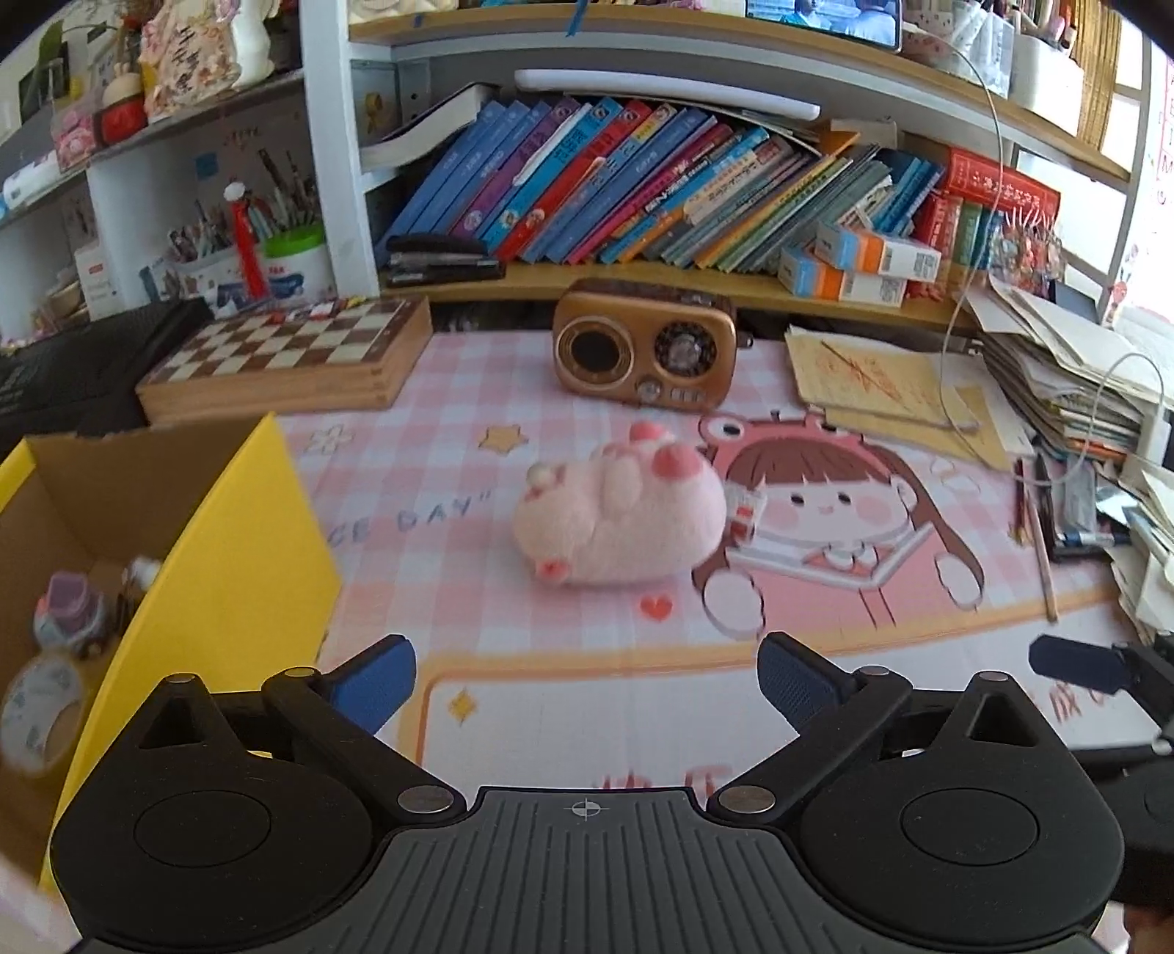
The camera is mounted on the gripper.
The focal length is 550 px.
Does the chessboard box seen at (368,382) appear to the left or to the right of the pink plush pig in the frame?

Left

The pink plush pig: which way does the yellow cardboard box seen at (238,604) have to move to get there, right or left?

Right

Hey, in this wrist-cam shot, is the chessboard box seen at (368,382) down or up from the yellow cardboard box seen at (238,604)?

Up

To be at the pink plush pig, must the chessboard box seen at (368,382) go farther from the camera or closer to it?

Closer

